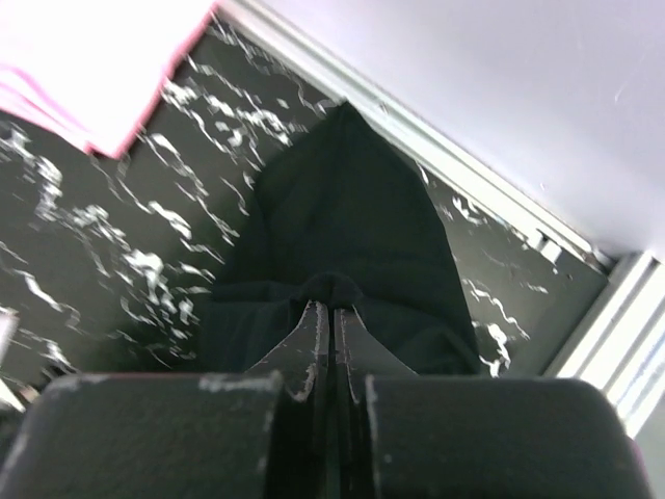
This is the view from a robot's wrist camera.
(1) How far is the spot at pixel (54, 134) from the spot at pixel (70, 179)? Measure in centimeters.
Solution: 5.5
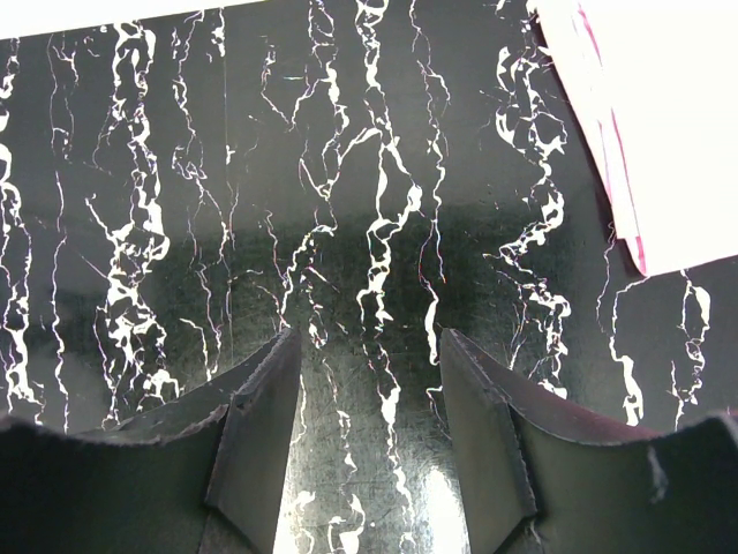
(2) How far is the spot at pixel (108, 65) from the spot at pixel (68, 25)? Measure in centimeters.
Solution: 5.3
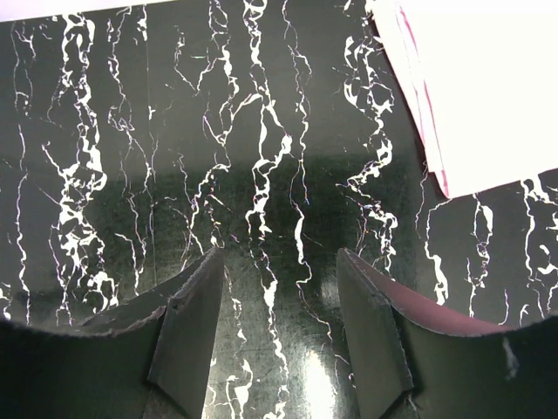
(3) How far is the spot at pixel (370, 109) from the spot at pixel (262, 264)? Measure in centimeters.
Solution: 20.4
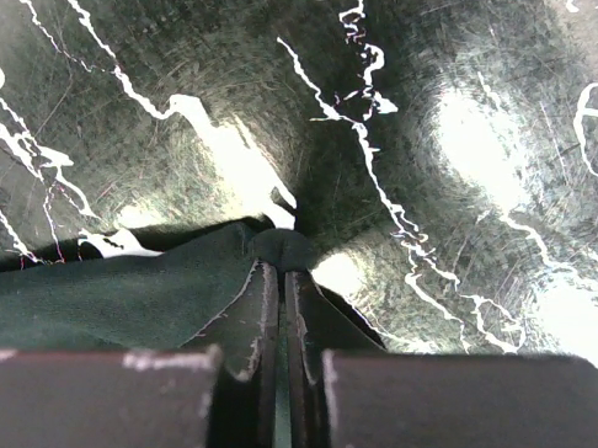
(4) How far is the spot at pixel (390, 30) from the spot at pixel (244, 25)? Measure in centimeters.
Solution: 3.5
